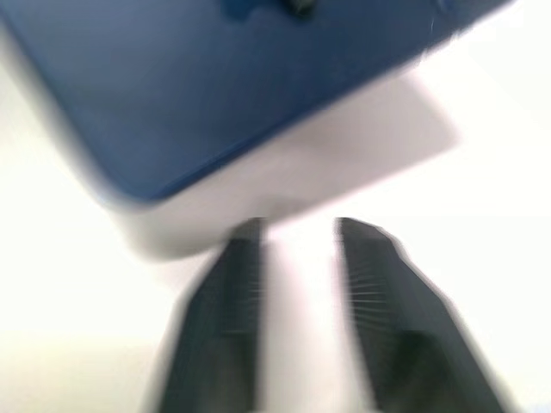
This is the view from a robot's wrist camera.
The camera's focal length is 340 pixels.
sensor-to-pixel (x=248, y=209) distance:
10.4 centimeters
pixel (x=72, y=286) camera range:
8.7 centimeters
pixel (x=401, y=252) depth from viewpoint:
7.8 centimeters
pixel (x=132, y=298) z distance from camera:
8.8 centimeters
distance camera to pixel (x=291, y=298):
9.5 centimeters
dist pixel (x=401, y=252) to pixel (x=132, y=298):
6.8 centimeters
